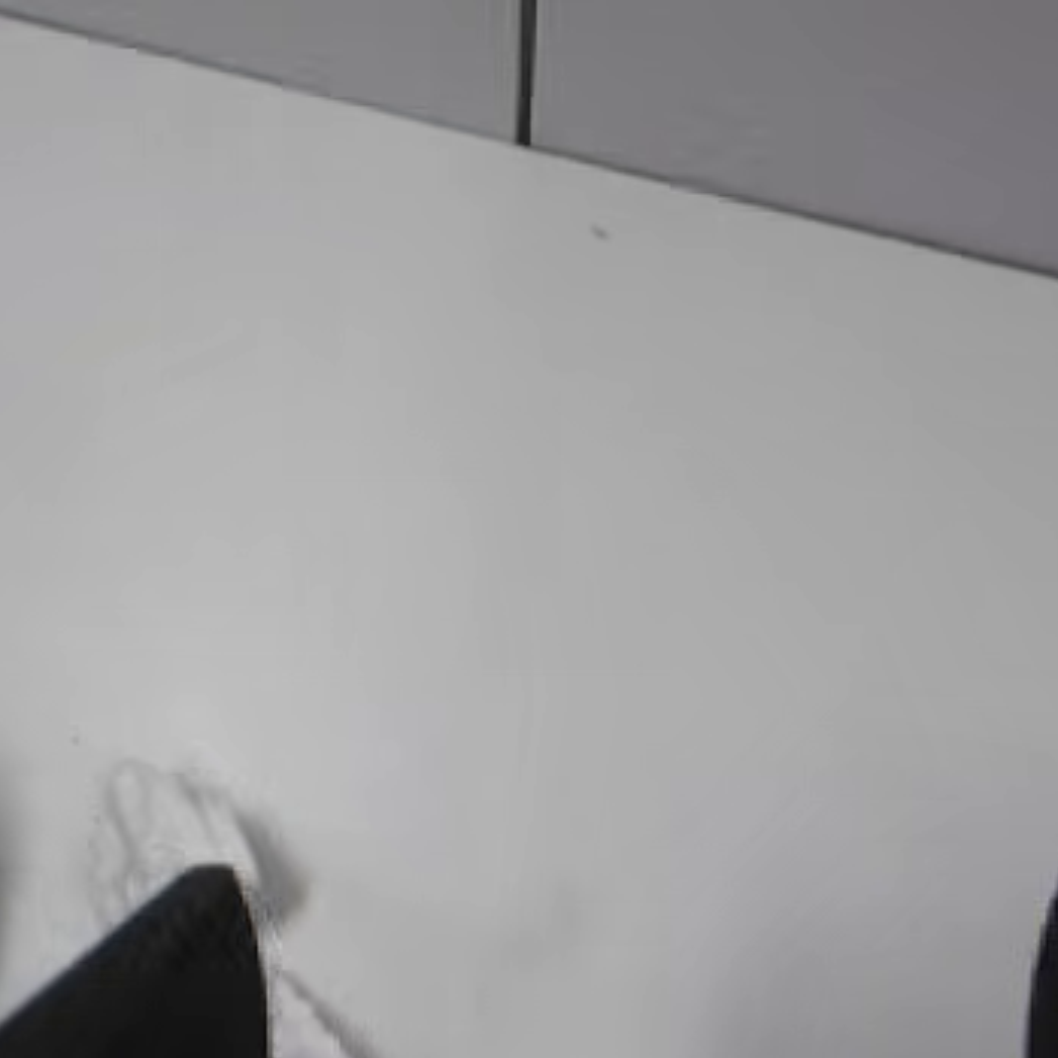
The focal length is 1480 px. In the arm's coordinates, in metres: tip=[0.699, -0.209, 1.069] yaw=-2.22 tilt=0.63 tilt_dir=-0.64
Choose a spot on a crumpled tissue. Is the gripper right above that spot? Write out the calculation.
Crumpled tissue: at (189, 835)
Where the gripper would land: (647, 981)
Gap right in the picture ≈ -0.111 m
Gap up in the picture ≈ 0.036 m
Picture right, in the arm's axes = (cos(yaw), sin(yaw)) = (cos(-2.22), sin(-2.22)) = (-0.605, -0.797)
Picture up, in the arm's axes = (-sin(yaw), cos(yaw)) = (0.797, -0.605)
Move = gap right × picture right + gap up × picture up = -0.111 × (-0.605, -0.797) + 0.036 × (0.797, -0.605) = (0.096, 0.067) m
Target = tip + move = (0.699, -0.209) + (0.096, 0.067) = (0.795, -0.142) m
Distance to move = √(0.096² + 0.067²) = 0.117 m
Lined up (within 0.02 m)? 0.117 ≥ 0.02, so no
